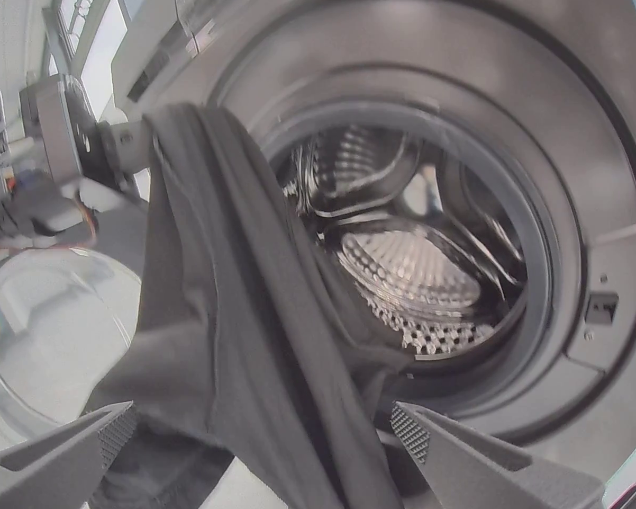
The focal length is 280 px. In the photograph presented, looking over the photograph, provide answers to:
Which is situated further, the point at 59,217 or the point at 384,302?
the point at 384,302

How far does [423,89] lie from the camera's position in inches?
6.17

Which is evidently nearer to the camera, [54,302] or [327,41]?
[327,41]

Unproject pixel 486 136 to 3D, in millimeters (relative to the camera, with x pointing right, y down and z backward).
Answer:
(103, -69, -150)

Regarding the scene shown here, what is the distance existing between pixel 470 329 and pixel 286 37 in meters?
0.533

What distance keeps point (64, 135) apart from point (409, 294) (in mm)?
585

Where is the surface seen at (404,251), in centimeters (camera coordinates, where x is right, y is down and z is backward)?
(17.1, -0.6, -54.6)

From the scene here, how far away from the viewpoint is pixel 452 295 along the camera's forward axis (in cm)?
52.2

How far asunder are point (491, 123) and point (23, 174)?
0.265m

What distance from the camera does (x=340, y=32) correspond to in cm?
15.9

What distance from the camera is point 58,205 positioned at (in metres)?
0.100

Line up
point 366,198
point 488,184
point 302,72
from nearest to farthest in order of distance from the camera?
1. point 488,184
2. point 302,72
3. point 366,198

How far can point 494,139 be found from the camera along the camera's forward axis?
0.149 meters

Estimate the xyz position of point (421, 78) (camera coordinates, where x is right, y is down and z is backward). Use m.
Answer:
(0.068, -0.107, -0.154)

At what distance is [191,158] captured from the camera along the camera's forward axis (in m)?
0.125

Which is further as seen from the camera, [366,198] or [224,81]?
[366,198]

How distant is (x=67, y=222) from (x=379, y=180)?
18.41 inches

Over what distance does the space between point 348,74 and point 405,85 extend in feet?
0.134

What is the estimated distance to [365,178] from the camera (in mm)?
509

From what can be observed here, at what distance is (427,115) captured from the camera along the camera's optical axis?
0.159 metres

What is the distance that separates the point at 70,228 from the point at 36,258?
0.750 ft

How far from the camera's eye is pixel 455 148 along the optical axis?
0.522 feet

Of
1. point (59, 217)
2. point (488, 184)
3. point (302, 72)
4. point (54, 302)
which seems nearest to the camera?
point (59, 217)
